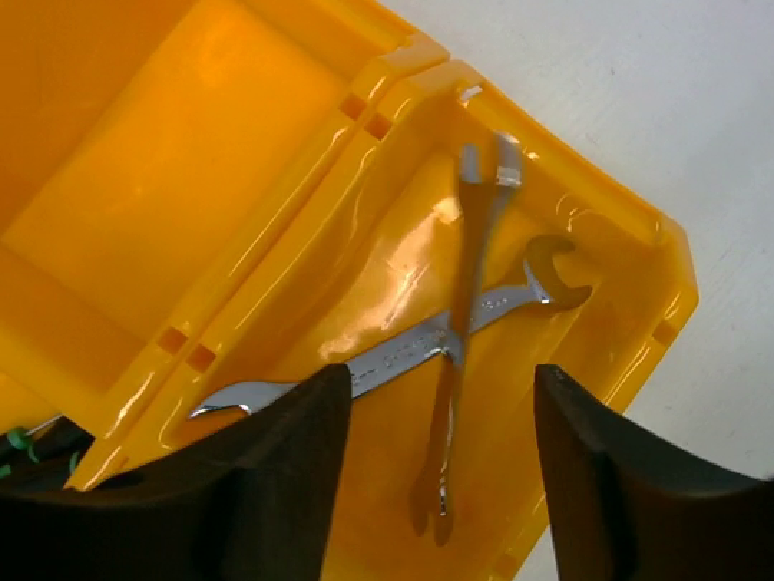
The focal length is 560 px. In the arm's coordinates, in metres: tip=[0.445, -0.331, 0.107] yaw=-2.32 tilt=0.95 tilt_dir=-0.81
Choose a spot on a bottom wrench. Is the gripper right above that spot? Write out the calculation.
Bottom wrench: at (376, 372)
Going straight down, the gripper lands at: (432, 366)
Error right in the image ≈ -0.021 m
Error up in the image ≈ 0.000 m
Image right, in the arm's axes = (cos(yaw), sin(yaw)) = (cos(-2.32), sin(-2.32)) = (-0.681, -0.732)
Image up, in the arm's axes = (-sin(yaw), cos(yaw)) = (0.732, -0.681)
Move = error right · image right + error up · image up = -0.021 · (-0.681, -0.732) + 0.000 · (0.732, -0.681) = (0.014, 0.015) m
Target = tip + move = (0.445, -0.331) + (0.014, 0.015) = (0.459, -0.316) m
Length of the move = √(0.014² + 0.015²) = 0.021 m
Lined up (within 0.02 m)? 0.021 ≥ 0.02, so no
